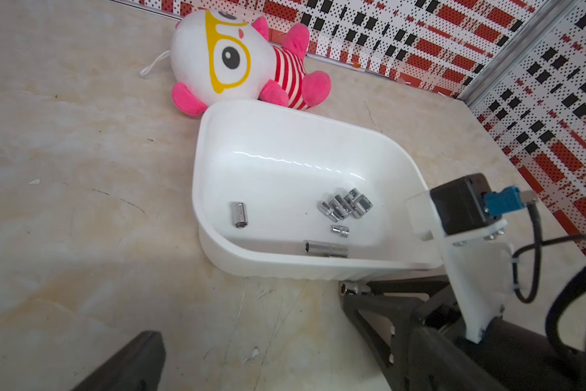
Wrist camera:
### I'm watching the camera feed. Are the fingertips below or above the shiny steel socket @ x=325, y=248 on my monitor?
below

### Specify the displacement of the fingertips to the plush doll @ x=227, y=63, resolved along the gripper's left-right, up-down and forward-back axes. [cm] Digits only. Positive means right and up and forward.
(-6, +7, +26)

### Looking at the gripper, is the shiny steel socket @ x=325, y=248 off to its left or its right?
right

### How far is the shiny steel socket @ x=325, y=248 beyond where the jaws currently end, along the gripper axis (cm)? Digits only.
16

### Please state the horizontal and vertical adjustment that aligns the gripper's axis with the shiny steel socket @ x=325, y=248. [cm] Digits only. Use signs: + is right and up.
(+4, -9)

